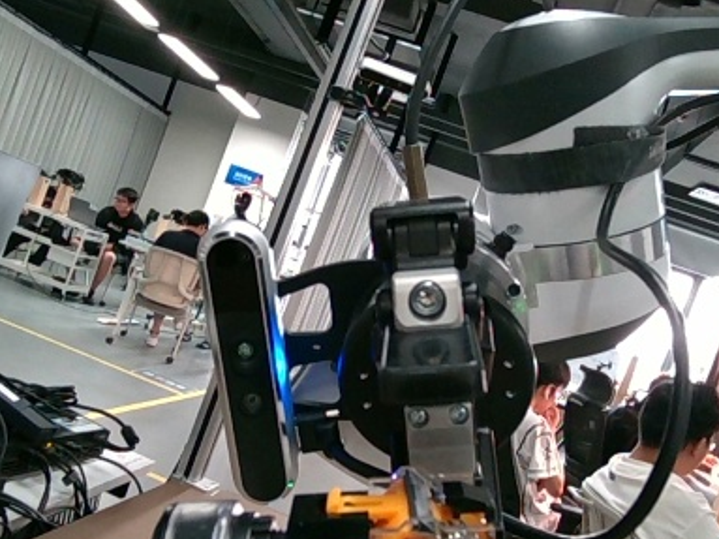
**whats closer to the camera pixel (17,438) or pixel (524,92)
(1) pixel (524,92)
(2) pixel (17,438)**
1

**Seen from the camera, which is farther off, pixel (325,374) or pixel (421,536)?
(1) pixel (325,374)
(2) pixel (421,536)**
1

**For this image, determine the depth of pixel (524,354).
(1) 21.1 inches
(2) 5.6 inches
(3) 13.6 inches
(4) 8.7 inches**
4

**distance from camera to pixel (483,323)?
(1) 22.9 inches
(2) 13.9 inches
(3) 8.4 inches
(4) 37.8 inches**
3

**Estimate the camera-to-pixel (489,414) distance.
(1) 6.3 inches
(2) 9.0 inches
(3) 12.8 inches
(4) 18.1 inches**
2

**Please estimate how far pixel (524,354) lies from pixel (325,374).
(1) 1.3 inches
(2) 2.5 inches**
2

